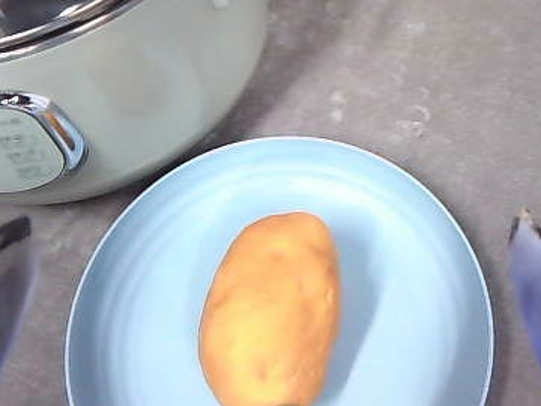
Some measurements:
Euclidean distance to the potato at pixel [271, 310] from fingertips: 0.16 m.
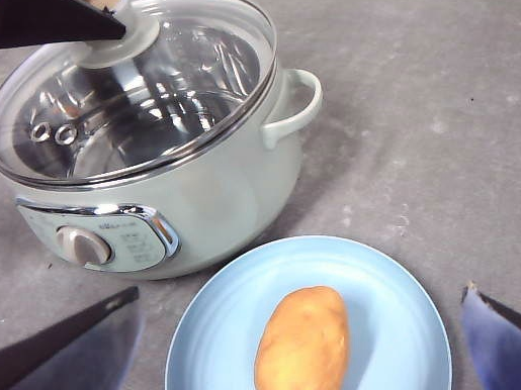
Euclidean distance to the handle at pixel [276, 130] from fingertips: 0.22 m.
